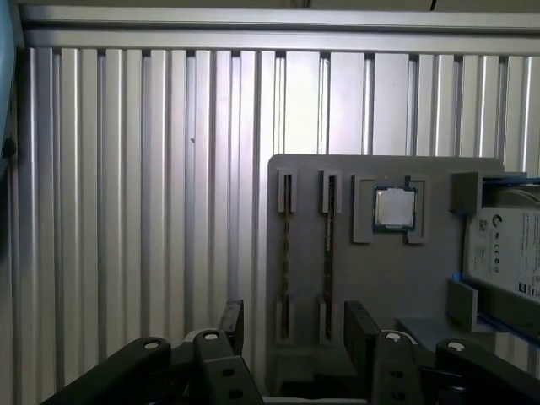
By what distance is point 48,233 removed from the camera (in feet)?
0.975

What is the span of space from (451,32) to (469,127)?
86 mm

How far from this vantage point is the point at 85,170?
29.5cm

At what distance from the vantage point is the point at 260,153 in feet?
0.961

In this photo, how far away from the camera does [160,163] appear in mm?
294

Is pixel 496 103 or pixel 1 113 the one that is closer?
pixel 1 113

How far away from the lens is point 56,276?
0.299 meters

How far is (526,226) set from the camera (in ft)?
0.711

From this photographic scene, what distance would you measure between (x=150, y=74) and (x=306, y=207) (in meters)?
0.181

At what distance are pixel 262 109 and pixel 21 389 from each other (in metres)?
0.336

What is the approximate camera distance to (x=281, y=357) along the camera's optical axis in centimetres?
29.6

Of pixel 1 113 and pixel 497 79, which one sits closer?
pixel 1 113

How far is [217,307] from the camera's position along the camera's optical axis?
0.975 ft

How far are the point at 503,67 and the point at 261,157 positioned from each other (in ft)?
0.751

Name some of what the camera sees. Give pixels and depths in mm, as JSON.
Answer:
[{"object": "ram", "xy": [285, 254], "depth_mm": 288}]

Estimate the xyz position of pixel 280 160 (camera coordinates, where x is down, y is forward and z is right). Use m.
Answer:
(-0.039, 0.288, 0.009)

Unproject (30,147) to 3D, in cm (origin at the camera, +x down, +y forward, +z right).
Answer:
(-5.2, 29.4, -21.4)

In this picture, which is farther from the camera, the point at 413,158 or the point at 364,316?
the point at 413,158
